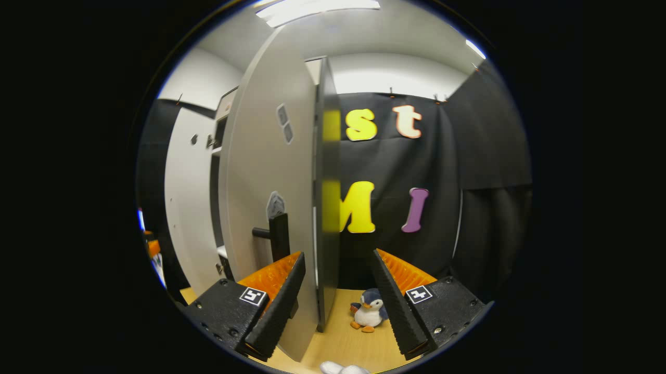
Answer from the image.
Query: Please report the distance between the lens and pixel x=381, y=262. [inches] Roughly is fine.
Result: About 5 in
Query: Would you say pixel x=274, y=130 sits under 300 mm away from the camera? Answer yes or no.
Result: Yes
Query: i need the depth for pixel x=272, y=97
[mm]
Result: About 153 mm
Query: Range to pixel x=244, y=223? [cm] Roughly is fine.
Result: About 14 cm
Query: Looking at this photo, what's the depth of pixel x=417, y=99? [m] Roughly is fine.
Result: About 0.72 m
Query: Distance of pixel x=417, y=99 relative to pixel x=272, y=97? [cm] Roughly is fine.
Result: About 107 cm
